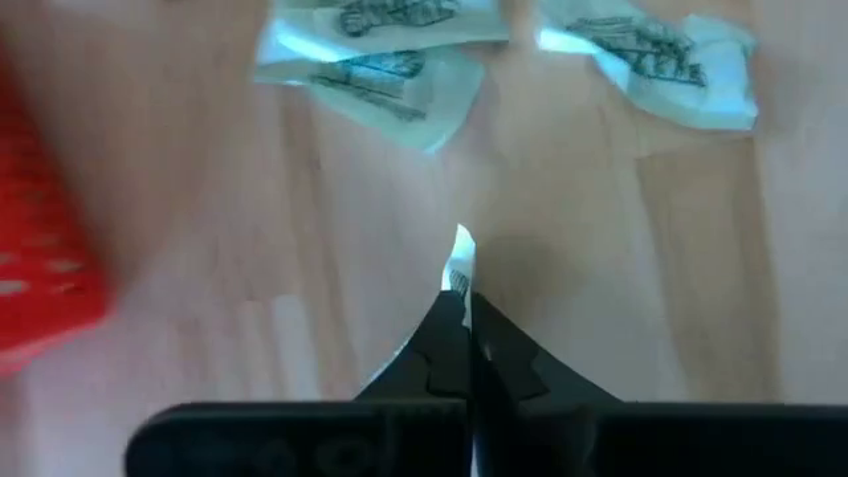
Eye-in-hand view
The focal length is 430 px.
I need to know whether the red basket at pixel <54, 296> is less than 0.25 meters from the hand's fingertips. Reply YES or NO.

YES.

